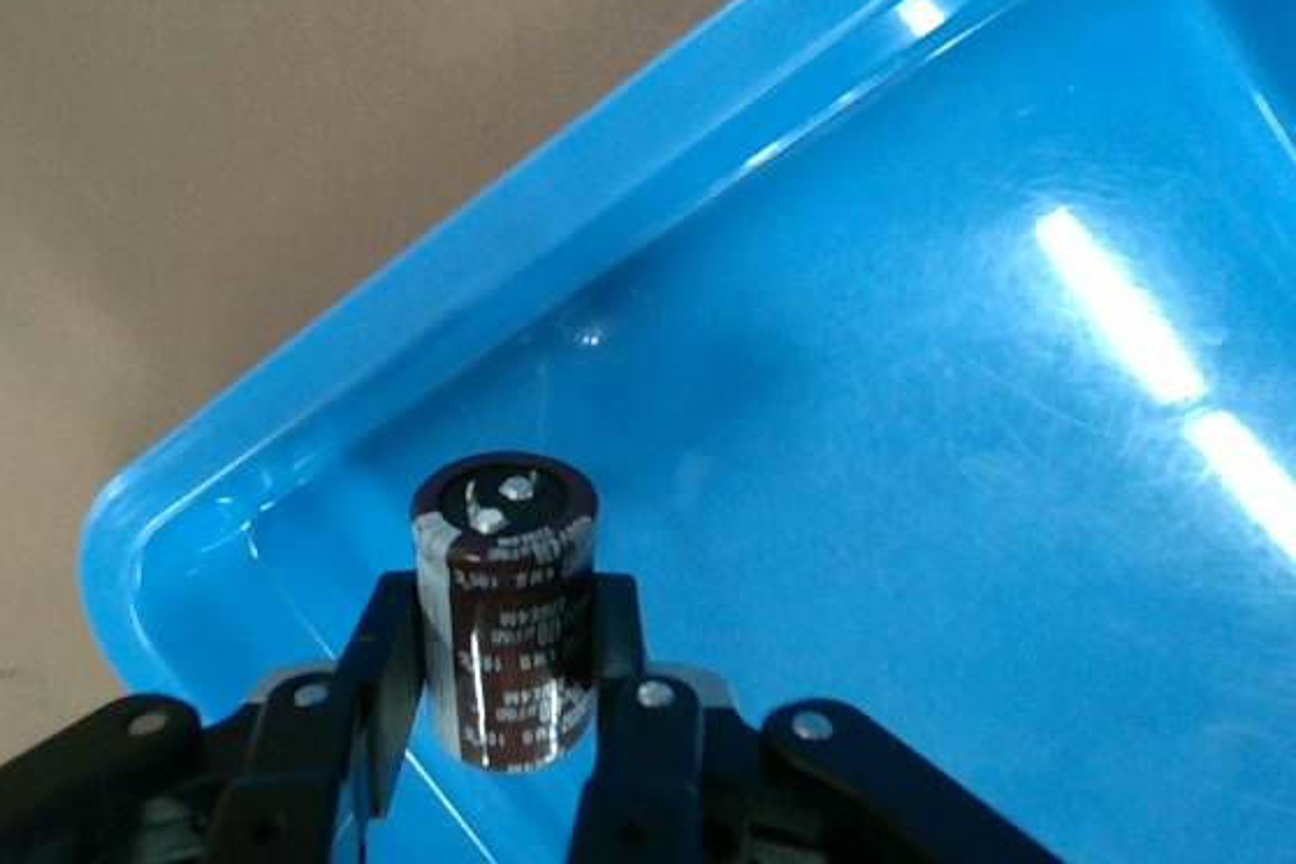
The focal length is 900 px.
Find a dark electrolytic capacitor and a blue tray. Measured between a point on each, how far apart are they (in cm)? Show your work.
Dark electrolytic capacitor: at (504, 522), depth: about 14.0 cm
Blue tray: at (896, 297), depth: about 15.9 cm
Offset across the image: about 7.7 cm
Depth offset = 15.9 - 14.0 = 1.9 cm
Total distance = sqrt(offset across the image^2 + depth offset^2) = sqrt(7.7^2 + 1.9^2) = 7.9 cm
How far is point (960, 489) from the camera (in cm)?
16.6
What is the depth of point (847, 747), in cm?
10.5
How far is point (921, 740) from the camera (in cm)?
18.2
